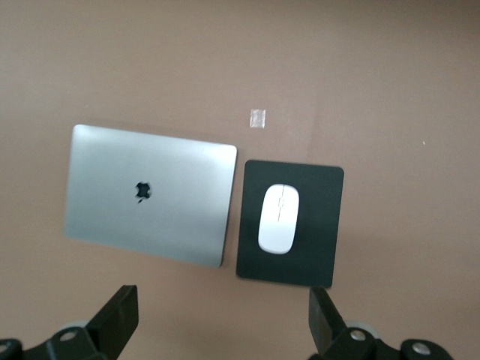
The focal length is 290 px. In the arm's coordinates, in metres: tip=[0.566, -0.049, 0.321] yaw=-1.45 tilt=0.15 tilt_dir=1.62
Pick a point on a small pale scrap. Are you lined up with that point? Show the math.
Small pale scrap: pixel (257, 114)
Where the gripper would land: (265, 206)
Offset right in the image ≈ -0.013 m
Offset up in the image ≈ 0.152 m
Image right, in the arm's axes = (cos(yaw), sin(yaw)) = (cos(-1.45), sin(-1.45)) = (0.121, -0.993)
Image up, in the arm's axes = (-sin(yaw), cos(yaw)) = (0.993, 0.121)
Move = offset right × image right + offset up × image up = -0.013 × (0.121, -0.993) + 0.152 × (0.993, 0.121) = (0.149, 0.031) m
Goal = tip + move = (0.566, -0.049) + (0.149, 0.031) = (0.715, -0.018) m
Distance to move = √(0.149² + 0.031²) = 0.152 m
Lined up (within 0.02 m)? 0.152 ≥ 0.02, so no
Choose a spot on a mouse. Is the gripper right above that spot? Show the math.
Mouse: pixel (279, 215)
Where the gripper would land: (265, 206)
Offset right in the image ≈ 0.022 m
Offset up in the image ≈ -0.015 m
Image right, in the arm's axes = (cos(yaw), sin(yaw)) = (cos(-1.45), sin(-1.45)) = (0.121, -0.993)
Image up, in the arm's axes = (-sin(yaw), cos(yaw)) = (0.993, 0.121)
Move = offset right × image right + offset up × image up = 0.022 × (0.121, -0.993) + (-0.015) × (0.993, 0.121) = (-0.012, -0.024) m
Goal = tip + move = (0.566, -0.049) + (-0.012, -0.024) = (0.554, -0.073) m
Distance to move = √((-0.012)² + (-0.024)²) = 0.027 m
Lined up (within 0.02 m)? 0.027 ≥ 0.02, so no
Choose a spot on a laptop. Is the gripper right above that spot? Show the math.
Laptop: pixel (147, 193)
Where the gripper would land: (265, 206)
Offset right in the image ≈ -0.208 m
Offset up in the image ≈ 0.022 m
Image right, in the arm's axes = (cos(yaw), sin(yaw)) = (cos(-1.45), sin(-1.45)) = (0.121, -0.993)
Image up, in the arm's axes = (-sin(yaw), cos(yaw)) = (0.993, 0.121)
Move = offset right × image right + offset up × image up = -0.208 × (0.121, -0.993) + 0.022 × (0.993, 0.121) = (-0.003, 0.209) m
Goal = tip + move = (0.566, -0.049) + (-0.003, 0.209) = (0.563, 0.160) m
Distance to move = √((-0.003)² + 0.209²) = 0.209 m
Lined up (within 0.02 m)? 0.209 ≥ 0.02, so no
